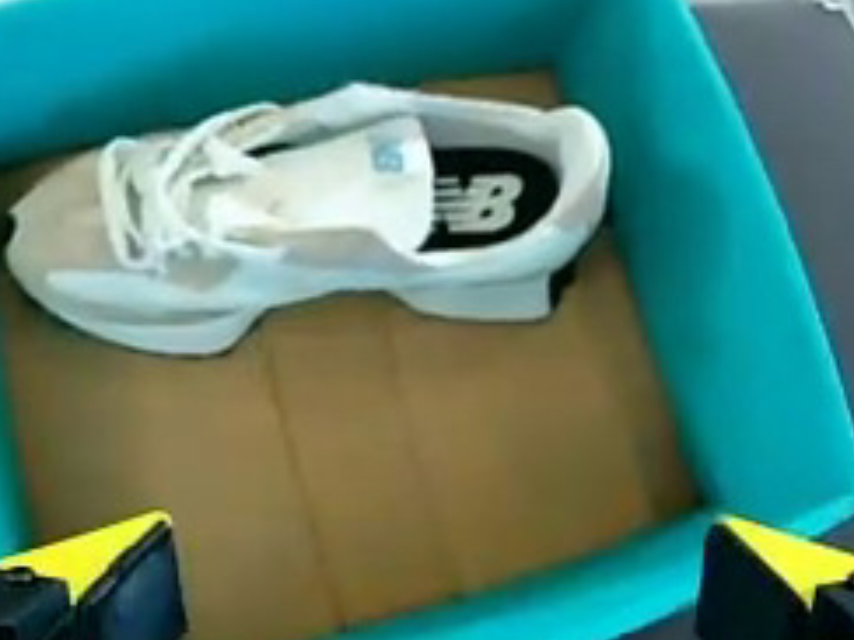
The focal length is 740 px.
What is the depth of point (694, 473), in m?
0.39
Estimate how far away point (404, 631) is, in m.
0.30
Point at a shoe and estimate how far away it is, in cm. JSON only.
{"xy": [159, 204], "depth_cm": 28.9}
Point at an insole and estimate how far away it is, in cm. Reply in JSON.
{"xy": [491, 190], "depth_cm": 37.0}
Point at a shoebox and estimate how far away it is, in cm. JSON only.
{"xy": [421, 505], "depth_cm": 36.1}
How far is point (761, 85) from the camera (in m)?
0.50
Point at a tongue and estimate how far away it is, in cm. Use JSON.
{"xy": [369, 180], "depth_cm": 30.4}
